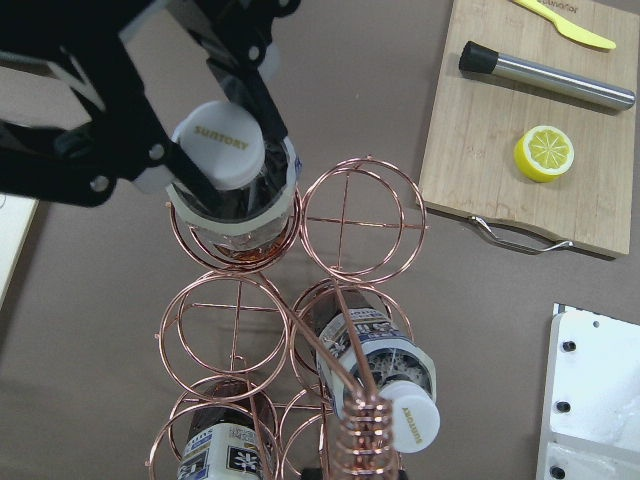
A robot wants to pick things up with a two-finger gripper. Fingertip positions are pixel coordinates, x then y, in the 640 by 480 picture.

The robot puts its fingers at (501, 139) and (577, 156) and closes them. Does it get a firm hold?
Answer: Yes

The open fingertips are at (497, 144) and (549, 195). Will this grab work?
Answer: No

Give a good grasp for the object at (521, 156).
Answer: [[516, 130], [564, 183]]

